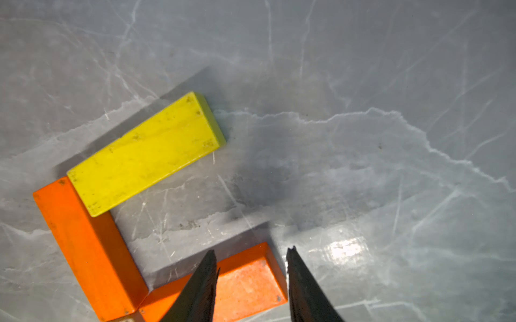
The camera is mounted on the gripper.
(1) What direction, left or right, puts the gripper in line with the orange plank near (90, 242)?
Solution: left
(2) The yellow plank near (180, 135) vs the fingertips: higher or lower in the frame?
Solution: higher
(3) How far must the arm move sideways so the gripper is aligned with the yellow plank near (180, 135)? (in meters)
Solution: left 0.038 m
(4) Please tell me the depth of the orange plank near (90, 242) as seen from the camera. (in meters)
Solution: around 0.111 m
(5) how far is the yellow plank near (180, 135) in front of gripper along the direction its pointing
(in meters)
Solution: around 0.026 m
